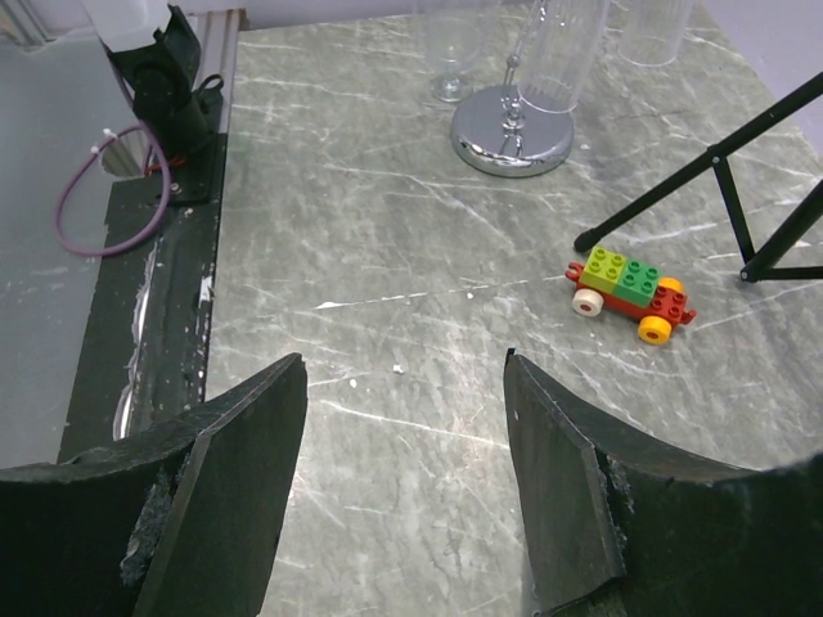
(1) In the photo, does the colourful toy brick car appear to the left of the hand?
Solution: no
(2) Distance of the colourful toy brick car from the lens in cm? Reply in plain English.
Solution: 45.0cm.
